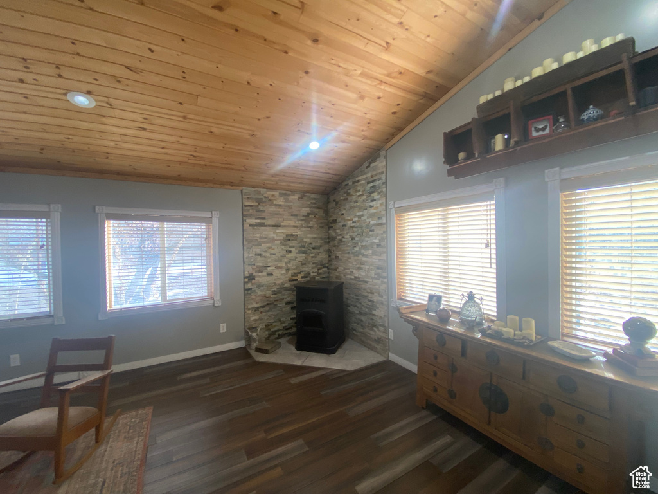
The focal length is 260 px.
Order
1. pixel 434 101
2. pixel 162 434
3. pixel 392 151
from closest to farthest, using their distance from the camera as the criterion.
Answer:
1. pixel 162 434
2. pixel 434 101
3. pixel 392 151

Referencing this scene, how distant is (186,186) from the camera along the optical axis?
11.3ft

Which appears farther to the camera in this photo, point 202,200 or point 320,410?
point 202,200

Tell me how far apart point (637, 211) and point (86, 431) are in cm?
390

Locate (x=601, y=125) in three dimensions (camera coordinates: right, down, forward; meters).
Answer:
(1.48, -0.66, 1.40)

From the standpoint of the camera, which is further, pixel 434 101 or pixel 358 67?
pixel 434 101

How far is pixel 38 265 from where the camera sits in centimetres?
278

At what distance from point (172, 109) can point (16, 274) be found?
2.49 metres

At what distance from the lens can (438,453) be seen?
184cm

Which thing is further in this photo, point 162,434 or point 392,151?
point 392,151

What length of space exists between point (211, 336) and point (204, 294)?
608 mm

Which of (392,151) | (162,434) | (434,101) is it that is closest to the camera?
(162,434)

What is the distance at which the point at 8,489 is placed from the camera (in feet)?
5.20

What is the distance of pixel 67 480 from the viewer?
164 cm

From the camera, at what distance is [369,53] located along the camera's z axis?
2.01 meters

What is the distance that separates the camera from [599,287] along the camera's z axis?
1679 millimetres

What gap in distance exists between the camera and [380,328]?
346 cm

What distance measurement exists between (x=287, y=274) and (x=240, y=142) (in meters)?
2.14

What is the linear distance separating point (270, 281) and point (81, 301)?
222 centimetres

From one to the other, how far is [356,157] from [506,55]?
1760mm

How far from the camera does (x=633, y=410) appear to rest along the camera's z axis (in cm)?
126

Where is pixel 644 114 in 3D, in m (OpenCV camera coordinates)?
(1.57, -0.66, 1.28)

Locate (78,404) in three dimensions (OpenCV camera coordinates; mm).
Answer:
(-2443, 1533, 2510)
